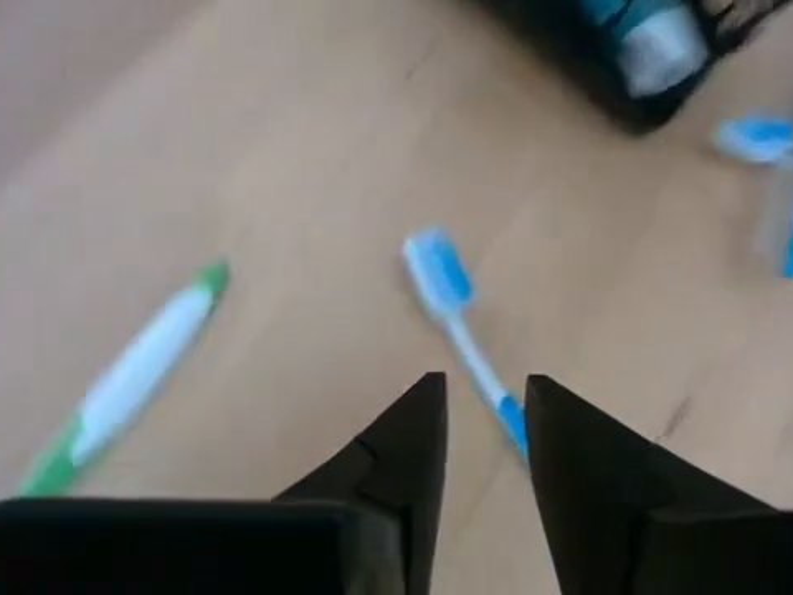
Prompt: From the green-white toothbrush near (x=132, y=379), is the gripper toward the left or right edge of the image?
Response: right

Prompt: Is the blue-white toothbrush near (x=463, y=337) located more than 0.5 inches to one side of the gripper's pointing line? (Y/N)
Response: Y

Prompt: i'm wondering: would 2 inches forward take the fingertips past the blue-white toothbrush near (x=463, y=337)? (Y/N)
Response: N

